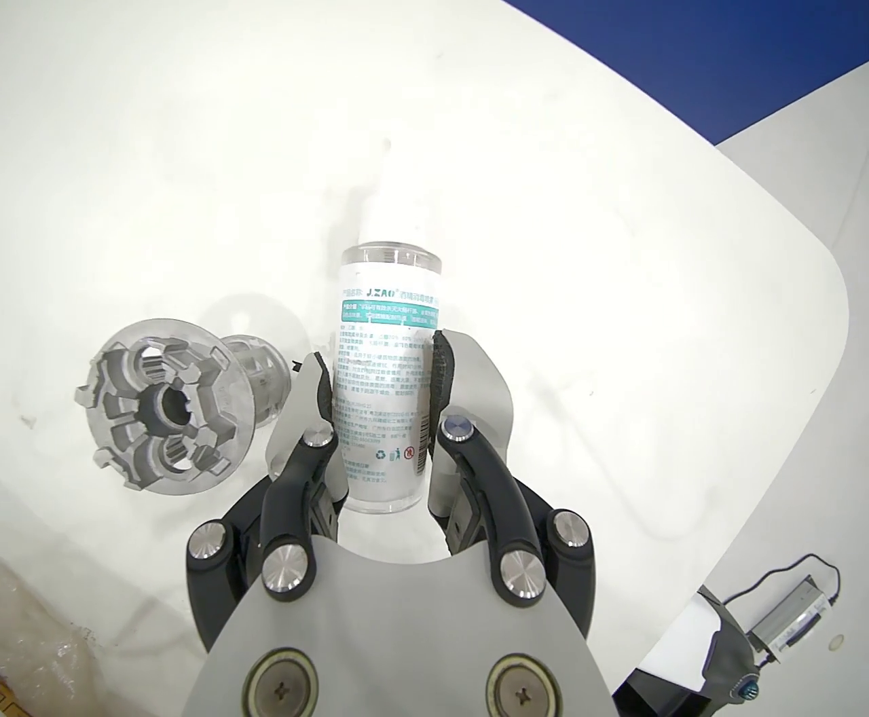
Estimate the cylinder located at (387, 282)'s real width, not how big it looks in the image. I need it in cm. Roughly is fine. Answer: 3 cm
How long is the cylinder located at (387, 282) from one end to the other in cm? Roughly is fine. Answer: 9 cm
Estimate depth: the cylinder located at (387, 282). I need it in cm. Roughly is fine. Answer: 11 cm
